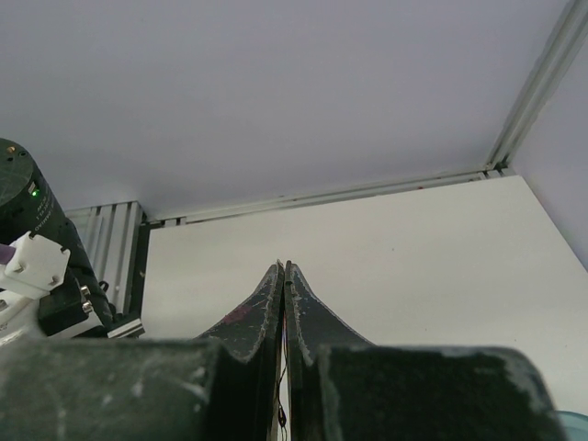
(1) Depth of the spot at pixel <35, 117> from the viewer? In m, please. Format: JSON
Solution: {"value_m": 0.522}
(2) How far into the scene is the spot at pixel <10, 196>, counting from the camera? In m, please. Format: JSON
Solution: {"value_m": 0.198}
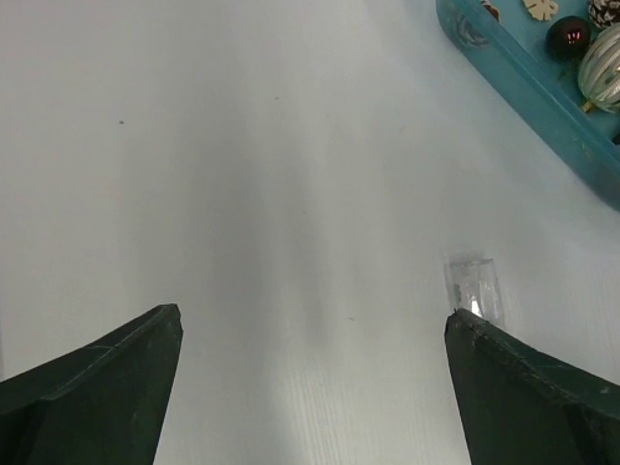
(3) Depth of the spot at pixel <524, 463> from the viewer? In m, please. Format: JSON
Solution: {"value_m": 0.091}
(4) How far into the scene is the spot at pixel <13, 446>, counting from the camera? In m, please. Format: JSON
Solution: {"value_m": 0.066}
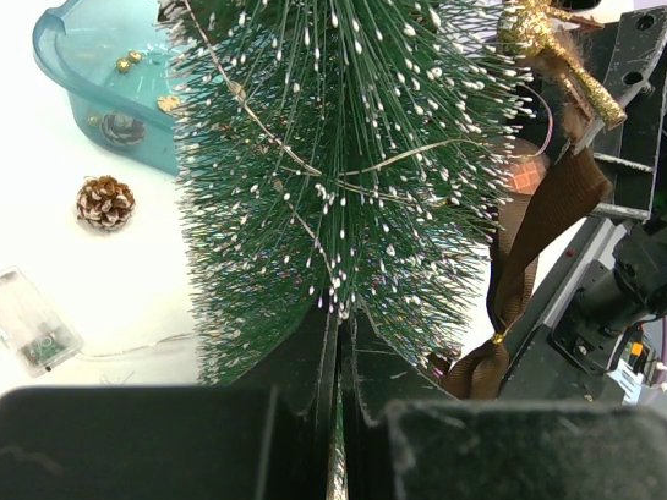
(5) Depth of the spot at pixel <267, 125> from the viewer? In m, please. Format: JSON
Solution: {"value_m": 0.114}
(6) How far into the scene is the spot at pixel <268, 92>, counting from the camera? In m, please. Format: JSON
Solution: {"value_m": 0.110}
